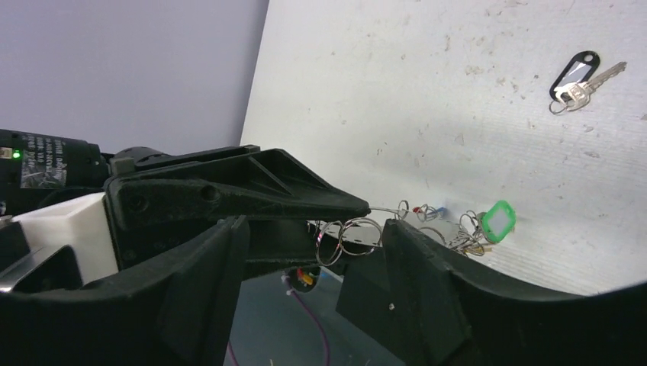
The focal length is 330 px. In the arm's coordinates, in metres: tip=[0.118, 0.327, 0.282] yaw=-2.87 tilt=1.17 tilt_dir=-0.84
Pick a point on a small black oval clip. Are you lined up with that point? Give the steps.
Small black oval clip: at (583, 65)
Where the gripper would land, going straight down: (503, 218)
Error right in the image ≈ 0.071 m
Error up in the image ≈ 0.141 m
Image right, in the arm's axes = (cos(yaw), sin(yaw)) = (cos(-2.87), sin(-2.87)) = (-0.963, -0.268)
Image up, in the arm's axes = (-sin(yaw), cos(yaw)) = (0.268, -0.963)
Move = error right × image right + error up × image up = 0.071 × (-0.963, -0.268) + 0.141 × (0.268, -0.963) = (-0.031, -0.155) m
Target = tip + move = (0.118, 0.327) + (-0.031, -0.155) = (0.087, 0.172) m
Distance to move = √((-0.031)² + (-0.155)²) = 0.158 m
Lined up (within 0.02 m)? 0.158 ≥ 0.02, so no
